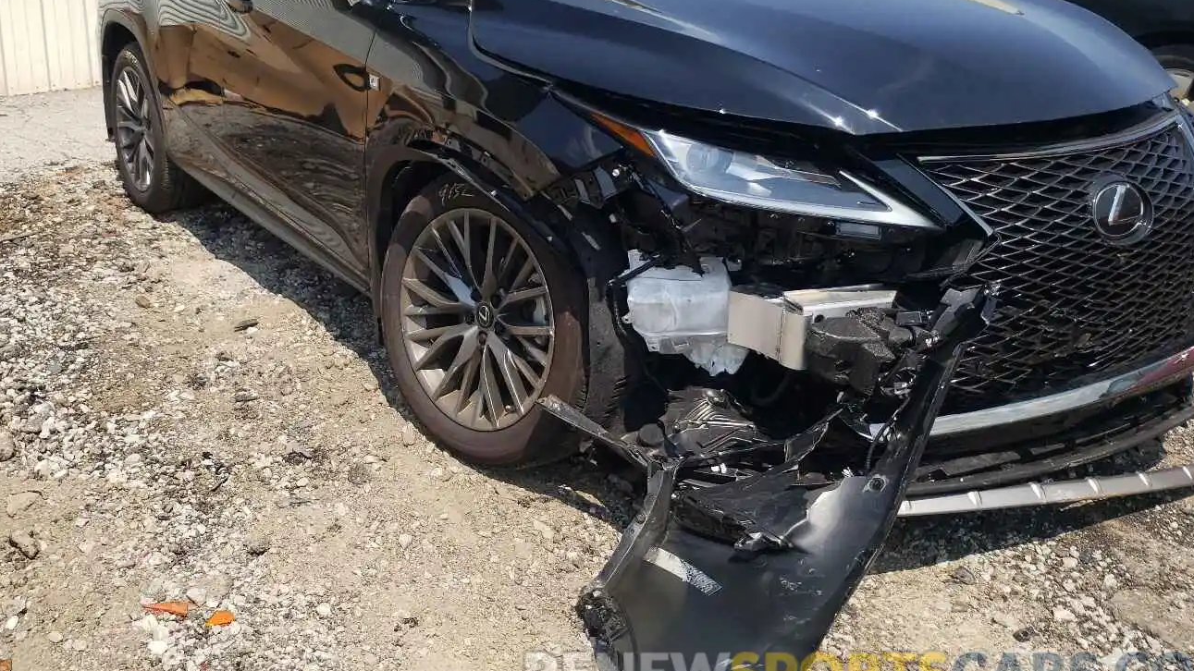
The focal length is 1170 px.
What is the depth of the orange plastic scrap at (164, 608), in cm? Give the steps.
Opposite edges: (143, 608), (191, 608)
Actual size ≈ 11.2 cm
Size in the image = 191 - 143 = 48 px
Depth = focal length * actual size / size in the image = 1170 * 11.2 / 48 = 273.0 cm
